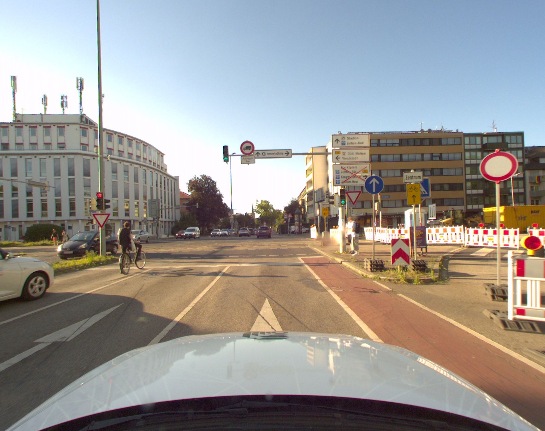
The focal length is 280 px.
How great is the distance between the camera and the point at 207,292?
6422 mm

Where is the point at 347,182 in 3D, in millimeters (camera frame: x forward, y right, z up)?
(14419, 3757, 1625)

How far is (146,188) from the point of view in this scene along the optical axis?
60.4 m

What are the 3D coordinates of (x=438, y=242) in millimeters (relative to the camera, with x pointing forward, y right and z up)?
(16951, 9862, -1590)

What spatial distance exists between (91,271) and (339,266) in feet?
29.7

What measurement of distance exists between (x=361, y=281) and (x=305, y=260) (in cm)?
460

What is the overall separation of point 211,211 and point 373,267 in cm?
7346

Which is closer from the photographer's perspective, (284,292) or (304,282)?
(284,292)

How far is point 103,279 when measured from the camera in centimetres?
831

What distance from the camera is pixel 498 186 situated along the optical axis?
53.3 meters

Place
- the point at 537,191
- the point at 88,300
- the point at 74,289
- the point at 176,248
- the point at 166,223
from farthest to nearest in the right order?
1. the point at 166,223
2. the point at 537,191
3. the point at 176,248
4. the point at 74,289
5. the point at 88,300

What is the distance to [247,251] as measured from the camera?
16795mm

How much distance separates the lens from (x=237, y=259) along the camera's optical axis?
41.3 feet

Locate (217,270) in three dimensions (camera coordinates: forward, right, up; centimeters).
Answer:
(952, -194, -189)

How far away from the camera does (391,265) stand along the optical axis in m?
9.68

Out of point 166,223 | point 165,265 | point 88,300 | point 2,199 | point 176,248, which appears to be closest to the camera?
point 88,300

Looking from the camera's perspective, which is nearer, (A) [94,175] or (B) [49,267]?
(B) [49,267]

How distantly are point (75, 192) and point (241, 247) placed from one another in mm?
44607

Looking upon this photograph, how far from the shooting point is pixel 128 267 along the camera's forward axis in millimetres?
9546

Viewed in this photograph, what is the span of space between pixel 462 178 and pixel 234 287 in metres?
59.5

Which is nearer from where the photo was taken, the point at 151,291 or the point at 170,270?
the point at 151,291

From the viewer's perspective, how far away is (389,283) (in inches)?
285

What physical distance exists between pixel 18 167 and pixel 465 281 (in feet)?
213
